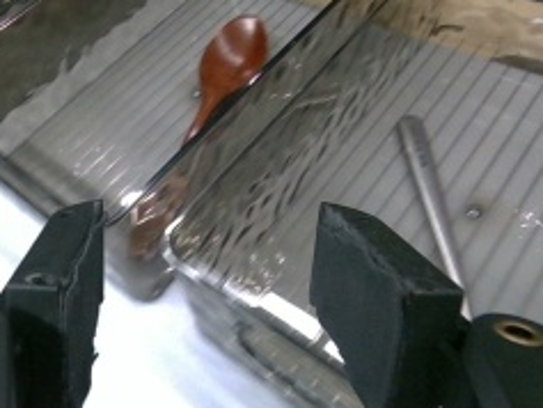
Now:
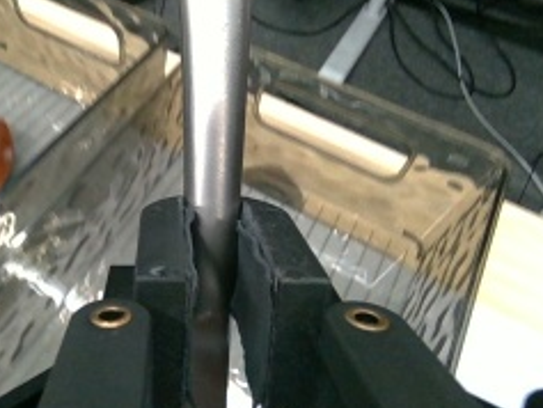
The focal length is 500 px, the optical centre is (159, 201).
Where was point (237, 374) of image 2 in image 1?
[515, 219]
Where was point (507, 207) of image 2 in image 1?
out of view
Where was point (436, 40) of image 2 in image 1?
out of view
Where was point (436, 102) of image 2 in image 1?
out of view
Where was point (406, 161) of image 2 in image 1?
out of view
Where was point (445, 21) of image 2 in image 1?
out of view
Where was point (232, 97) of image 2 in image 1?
moved
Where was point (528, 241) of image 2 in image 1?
out of view
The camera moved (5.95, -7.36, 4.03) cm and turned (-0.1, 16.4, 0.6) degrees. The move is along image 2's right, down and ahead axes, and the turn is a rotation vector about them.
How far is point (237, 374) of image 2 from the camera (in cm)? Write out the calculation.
In image 1: (515, 219)
Lens distortion: small
Without the rotation = (515, 219) rotated by (0.1, -16.4, -0.6) degrees = (332, 213)
Parallax in y = 213 - 374 = -161 px
Pixels from centre = 213 - 201 = 12 px
Depth = (focal length × move down - pixels from centre × move ahead) / parallax = (500 × (-7.36) - 12 × 4.03) / (-161) = (-3680 - 48.36) / (-161) = -3728.36 / (-161) = 23.2 cm
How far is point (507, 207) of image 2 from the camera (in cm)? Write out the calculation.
In image 1: out of view, so can't triangulate
Depth by eye ≈ 27.1 cm
